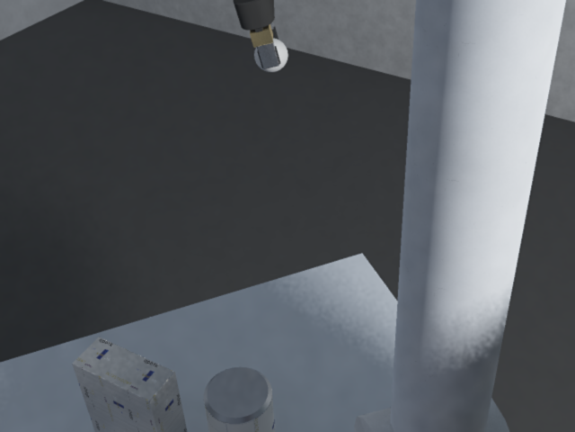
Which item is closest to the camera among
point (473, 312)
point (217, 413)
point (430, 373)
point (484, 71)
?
point (484, 71)

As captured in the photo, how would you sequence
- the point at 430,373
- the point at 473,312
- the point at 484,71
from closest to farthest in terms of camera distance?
the point at 484,71, the point at 473,312, the point at 430,373

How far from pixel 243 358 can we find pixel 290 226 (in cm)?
153.7

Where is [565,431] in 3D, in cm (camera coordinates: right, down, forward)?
(70.2, 54.3, 180.6)

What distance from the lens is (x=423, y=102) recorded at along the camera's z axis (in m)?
0.397

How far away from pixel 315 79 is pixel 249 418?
2.682 m

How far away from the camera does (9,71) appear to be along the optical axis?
11.319 feet

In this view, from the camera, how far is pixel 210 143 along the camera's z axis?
9.504ft

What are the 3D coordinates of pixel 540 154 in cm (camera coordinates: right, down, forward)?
(97.5, -23.7, 276.1)

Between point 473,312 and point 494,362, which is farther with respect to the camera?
point 494,362

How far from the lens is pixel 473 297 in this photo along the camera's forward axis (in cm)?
45.6

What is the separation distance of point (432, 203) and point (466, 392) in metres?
0.164

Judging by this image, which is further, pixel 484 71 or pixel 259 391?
pixel 259 391

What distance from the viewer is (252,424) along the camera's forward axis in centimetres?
74.9

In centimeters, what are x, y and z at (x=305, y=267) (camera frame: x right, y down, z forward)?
(5.9, 16.6, 230.7)

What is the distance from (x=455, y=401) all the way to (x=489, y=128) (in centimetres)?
22.4

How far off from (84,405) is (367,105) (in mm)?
2383

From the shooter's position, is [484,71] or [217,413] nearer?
[484,71]

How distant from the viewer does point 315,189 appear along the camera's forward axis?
2633 mm

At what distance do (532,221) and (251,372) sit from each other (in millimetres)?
1884

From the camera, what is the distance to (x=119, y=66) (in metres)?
3.456

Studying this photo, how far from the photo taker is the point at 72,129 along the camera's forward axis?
301.8 cm

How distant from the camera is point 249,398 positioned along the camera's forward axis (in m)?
0.761
